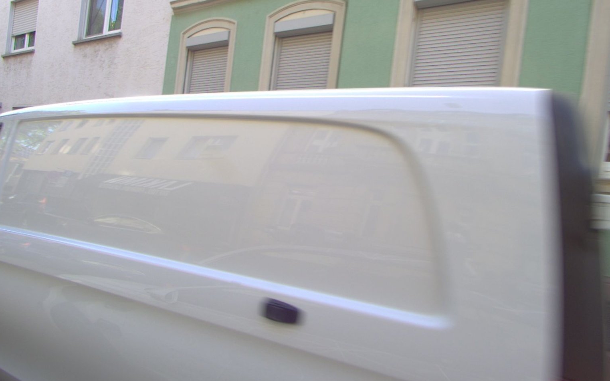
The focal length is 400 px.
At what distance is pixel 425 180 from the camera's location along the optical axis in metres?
1.01

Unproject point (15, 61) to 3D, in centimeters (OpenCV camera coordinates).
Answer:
(-752, -321, 1053)

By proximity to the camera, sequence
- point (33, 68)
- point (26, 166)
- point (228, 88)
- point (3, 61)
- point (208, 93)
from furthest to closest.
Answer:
point (3, 61) > point (33, 68) > point (26, 166) > point (208, 93) > point (228, 88)

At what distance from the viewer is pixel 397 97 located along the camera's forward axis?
4.24 feet

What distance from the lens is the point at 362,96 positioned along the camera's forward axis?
1339 mm

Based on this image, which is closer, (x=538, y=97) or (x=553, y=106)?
(x=538, y=97)

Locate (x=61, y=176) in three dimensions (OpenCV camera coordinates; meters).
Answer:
(-1.13, -0.06, 1.86)

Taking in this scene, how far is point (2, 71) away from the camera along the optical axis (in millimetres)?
10892

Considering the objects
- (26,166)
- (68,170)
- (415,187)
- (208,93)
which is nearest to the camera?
(415,187)

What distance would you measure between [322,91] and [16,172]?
1.80 meters

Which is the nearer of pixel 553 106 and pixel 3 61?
pixel 553 106

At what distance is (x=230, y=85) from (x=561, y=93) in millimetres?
933

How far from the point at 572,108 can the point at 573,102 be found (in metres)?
0.18

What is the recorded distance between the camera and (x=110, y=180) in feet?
5.29

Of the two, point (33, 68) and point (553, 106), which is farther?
point (33, 68)

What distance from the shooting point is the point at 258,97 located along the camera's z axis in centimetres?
147

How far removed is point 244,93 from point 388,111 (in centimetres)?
46

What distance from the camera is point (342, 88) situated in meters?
1.19

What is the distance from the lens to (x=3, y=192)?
2.13m

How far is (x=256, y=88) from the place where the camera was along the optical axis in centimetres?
126

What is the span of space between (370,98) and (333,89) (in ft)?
0.53

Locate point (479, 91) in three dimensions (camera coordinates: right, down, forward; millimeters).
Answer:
(493, -266, 1130)

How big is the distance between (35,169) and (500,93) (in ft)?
6.88
